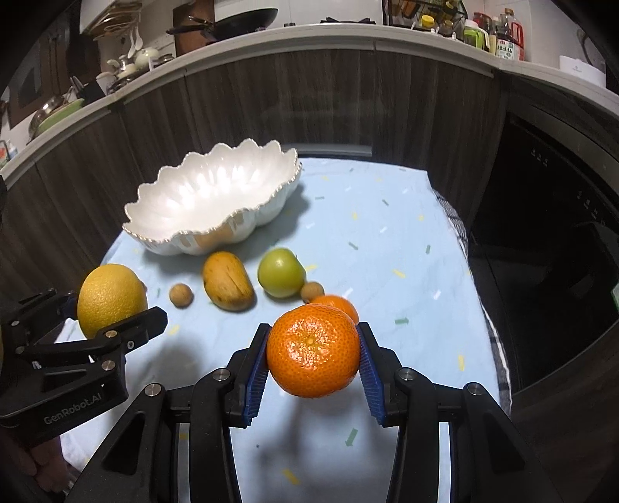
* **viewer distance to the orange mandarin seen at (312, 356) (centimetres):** 8.9
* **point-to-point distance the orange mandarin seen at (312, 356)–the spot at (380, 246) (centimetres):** 21.7
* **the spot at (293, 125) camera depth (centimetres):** 62.8
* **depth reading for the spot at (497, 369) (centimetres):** 16.0
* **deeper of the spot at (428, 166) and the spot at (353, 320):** spot at (428, 166)
